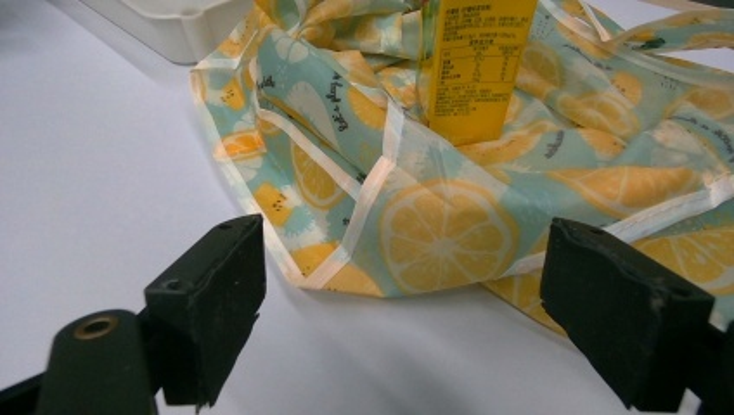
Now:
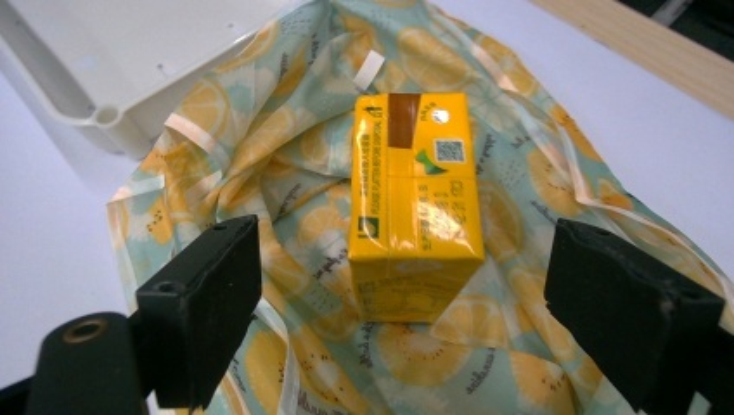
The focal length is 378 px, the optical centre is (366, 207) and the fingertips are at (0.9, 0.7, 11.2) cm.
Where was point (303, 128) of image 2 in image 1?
[360, 12]
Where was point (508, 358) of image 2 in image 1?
[576, 132]
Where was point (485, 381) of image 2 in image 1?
[560, 148]
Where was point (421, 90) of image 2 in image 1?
out of view
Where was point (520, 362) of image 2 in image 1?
[589, 133]
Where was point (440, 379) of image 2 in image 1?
[518, 154]
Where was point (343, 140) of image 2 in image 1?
[392, 25]
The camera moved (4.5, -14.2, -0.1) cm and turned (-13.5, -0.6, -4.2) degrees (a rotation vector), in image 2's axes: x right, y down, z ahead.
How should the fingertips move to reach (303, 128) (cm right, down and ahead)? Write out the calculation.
Same point in image 1: (360, 12)
Lens distortion: small
Without the rotation = (360, 12) rotated by (13.5, 0.6, 4.2) degrees = (384, -119)
Disparity in y = -119 - 128 = -247 px
Pixels from centre = -119 - 207 = -326 px
Depth = (focal length * move down - pixels from centre * move ahead) / disparity = (378 * (-14.2) - (-326) * (-0.1)) / (-247) = (-5367.6 - 32.6) / (-247) = -5400.2 / (-247) = 21.9 cm
Right of the camera = (x - centre x) * depth / focal length = (303 - 366) * 21.9 / 378 = -3.6 cm
Down from the camera = (y - centre y) * depth / focal length = (128 - 207) * 21.9 / 378 = -4.6 cm
Offset = (right, down, depth) - fingertips = (-3.6, -4.6, 21.9) - (0.9, 0.7, 11.2) = (-4.5, -5.3, 10.7) cm
Is that point where the fingertips would close? no
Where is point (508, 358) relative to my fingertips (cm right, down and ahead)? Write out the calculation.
Same point in image 1: (576, 132)
Lens distortion: small
Without the rotation = (576, 132) rotated by (13.5, 0.6, 4.2) degrees = (606, 50)
Disparity in y = 50 - 358 = -308 px
Pixels from centre = 50 - 207 = -157 px
Depth = (focal length * move down - pixels from centre * move ahead) / disparity = (378 * (-14.2) - (-157) * (-0.1)) / (-308) = (-5367.6 - 15.7) / (-308) = -5383.3 / (-308) = 17.5 cm
Right of the camera = (x - centre x) * depth / focal length = (508 - 366) * 17.5 / 378 = 6.6 cm
Down from the camera = (y - centre y) * depth / focal length = (358 - 207) * 17.5 / 378 = 7.0 cm
Offset = (right, down, depth) - fingertips = (6.6, 7.0, 17.5) - (0.9, 0.7, 11.2) = (5.7, 6.3, 6.3) cm
Is that point where the fingertips would close? no
